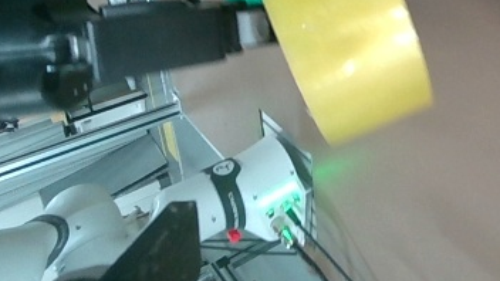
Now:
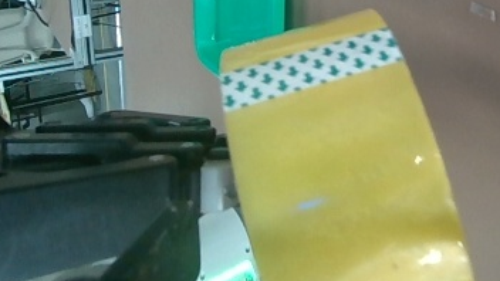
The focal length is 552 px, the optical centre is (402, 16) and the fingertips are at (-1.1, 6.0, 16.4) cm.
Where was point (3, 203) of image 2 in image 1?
[114, 26]
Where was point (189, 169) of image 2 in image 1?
[228, 15]
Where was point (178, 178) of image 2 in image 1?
[221, 21]
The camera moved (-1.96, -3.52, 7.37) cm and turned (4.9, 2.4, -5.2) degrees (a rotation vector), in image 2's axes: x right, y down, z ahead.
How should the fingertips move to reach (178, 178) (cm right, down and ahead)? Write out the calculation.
Same point in image 1: (221, 21)
Lens distortion: small
Corrected for the turn = (221, 21) rotated by (-4.9, -2.4, 5.2) degrees = (193, 51)
Parallax in y = 51 - 178 = -127 px
Pixels from centre = 51 - 16 = 35 px
Depth = (focal length * move down - pixels from centre * move ahead) / parallax = (552 * (-3.52) - 35 * 7.37) / (-127) = (-1943.04 - 257.95) / (-127) = -2200.99 / (-127) = 17.3 cm
Right of the camera = (x - centre x) * depth / focal length = (178 - 402) * 17.3 / 552 = -7.0 cm
Down from the camera = (y - centre y) * depth / focal length = (178 - 16) * 17.3 / 552 = 5.1 cm
Offset = (right, down, depth) - fingertips = (-7.0, 5.1, 17.3) - (-1.1, 6.0, 16.4) = (-5.9, -0.9, 0.9) cm
Is that point where the fingertips would close? no
